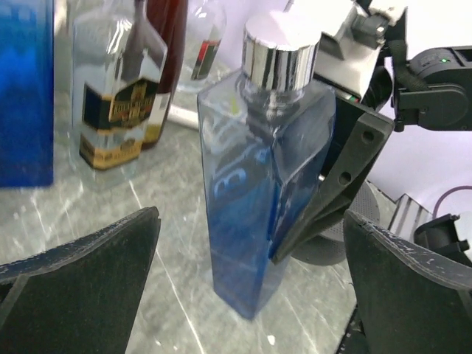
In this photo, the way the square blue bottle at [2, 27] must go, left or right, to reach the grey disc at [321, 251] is right.
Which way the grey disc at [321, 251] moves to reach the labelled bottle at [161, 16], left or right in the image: left.
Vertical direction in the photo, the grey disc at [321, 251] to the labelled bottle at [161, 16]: up.
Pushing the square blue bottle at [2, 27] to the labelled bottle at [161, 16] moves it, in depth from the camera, farther
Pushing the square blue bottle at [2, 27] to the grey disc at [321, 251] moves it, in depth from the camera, farther
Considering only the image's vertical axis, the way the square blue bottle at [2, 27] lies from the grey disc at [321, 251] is up.
